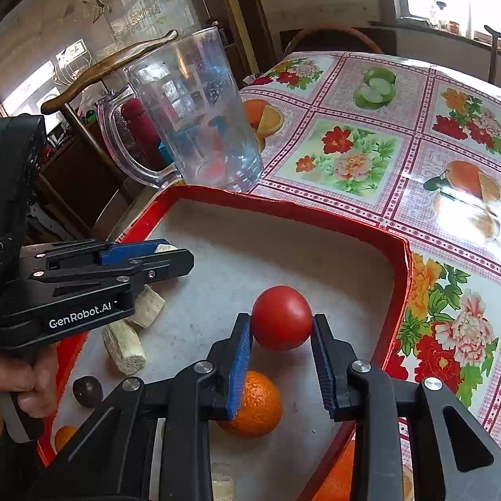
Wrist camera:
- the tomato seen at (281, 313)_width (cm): 2.9
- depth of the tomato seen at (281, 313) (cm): 11.0
